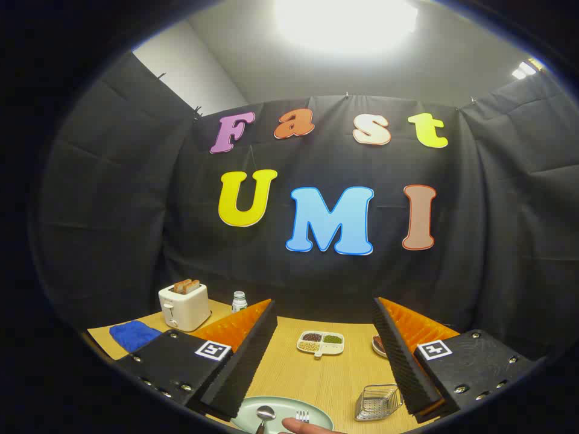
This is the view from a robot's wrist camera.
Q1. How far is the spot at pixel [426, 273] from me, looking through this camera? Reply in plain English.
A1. That's 17.3 in.

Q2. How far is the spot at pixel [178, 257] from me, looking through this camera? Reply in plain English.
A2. That's 27.8 in.

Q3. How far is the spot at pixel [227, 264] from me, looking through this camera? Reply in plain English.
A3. That's 24.7 in.

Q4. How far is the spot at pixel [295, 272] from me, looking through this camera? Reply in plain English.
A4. That's 21.7 in.

